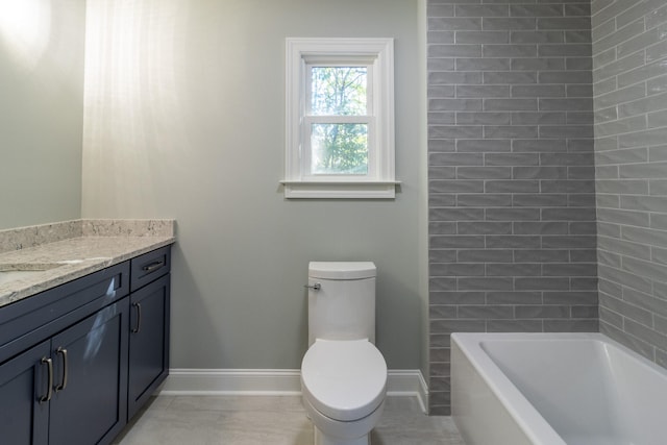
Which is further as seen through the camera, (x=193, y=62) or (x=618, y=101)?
(x=193, y=62)

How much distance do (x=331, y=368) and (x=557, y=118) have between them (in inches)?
67.4

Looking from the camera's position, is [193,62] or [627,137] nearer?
[627,137]

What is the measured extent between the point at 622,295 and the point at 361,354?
4.26 ft

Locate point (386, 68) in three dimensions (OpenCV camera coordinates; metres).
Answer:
(0.31, -0.91, 2.02)

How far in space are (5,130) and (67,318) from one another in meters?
1.03

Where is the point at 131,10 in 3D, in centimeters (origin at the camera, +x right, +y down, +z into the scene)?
(-120, -126, 204)

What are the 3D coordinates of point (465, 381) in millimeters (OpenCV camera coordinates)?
(613, 741, 1593)

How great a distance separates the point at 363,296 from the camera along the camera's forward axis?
71.0 inches

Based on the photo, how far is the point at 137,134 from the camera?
2.04 metres

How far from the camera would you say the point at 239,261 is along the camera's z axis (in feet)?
6.73

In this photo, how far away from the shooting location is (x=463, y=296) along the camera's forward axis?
1835mm

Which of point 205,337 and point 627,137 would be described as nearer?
point 627,137

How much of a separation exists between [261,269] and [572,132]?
73.9 inches

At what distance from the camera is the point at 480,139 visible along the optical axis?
5.99 feet

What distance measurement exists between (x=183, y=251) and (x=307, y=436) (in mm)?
1218

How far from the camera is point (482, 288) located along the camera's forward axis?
183 centimetres

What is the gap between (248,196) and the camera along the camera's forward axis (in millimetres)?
2049

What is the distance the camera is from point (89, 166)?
2.04 metres

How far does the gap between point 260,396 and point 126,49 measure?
2199 millimetres

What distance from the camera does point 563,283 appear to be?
71.8 inches
